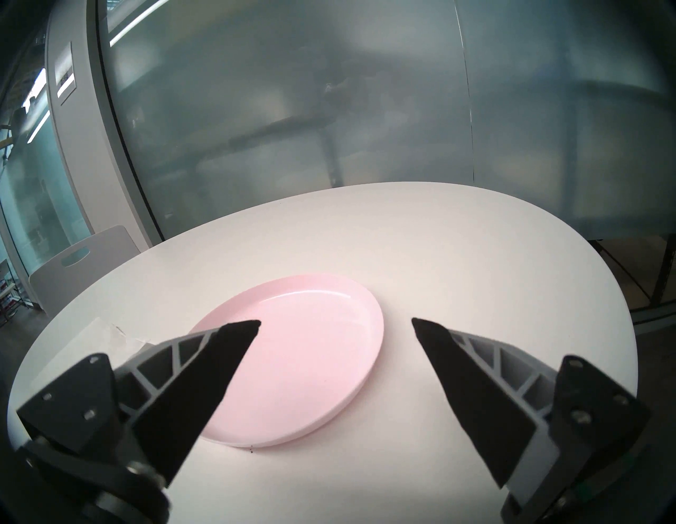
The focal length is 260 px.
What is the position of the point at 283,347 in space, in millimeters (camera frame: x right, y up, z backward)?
(-45, -80, -221)

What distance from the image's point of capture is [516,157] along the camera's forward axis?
26.61 inches

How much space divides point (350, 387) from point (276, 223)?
460 millimetres

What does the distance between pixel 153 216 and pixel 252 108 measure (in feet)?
2.498

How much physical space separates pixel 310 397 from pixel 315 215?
1.438 ft

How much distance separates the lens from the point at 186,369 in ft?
0.221

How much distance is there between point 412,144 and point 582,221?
607 millimetres

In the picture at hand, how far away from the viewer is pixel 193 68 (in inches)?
31.05

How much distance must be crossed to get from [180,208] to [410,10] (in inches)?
44.58

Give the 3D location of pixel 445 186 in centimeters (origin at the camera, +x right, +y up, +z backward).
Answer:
(24.6, 15.5, -55.4)

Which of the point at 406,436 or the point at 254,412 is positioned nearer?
the point at 406,436

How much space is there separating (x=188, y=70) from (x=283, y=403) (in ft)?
3.616

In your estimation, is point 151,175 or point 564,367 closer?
point 564,367

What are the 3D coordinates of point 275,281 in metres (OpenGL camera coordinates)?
(-0.066, -0.028, -0.286)

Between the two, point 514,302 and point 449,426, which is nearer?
point 449,426

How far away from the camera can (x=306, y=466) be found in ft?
0.427

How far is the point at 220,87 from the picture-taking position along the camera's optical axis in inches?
31.61

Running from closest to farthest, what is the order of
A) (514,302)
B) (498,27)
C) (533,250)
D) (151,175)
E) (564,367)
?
(564,367)
(514,302)
(533,250)
(498,27)
(151,175)

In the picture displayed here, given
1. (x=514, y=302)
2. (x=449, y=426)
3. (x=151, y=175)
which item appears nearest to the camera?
(x=449, y=426)

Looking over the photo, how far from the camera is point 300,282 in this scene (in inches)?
11.11

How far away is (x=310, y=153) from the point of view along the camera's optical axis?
0.839 meters

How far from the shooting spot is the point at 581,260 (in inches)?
8.97

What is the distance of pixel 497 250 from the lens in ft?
0.936
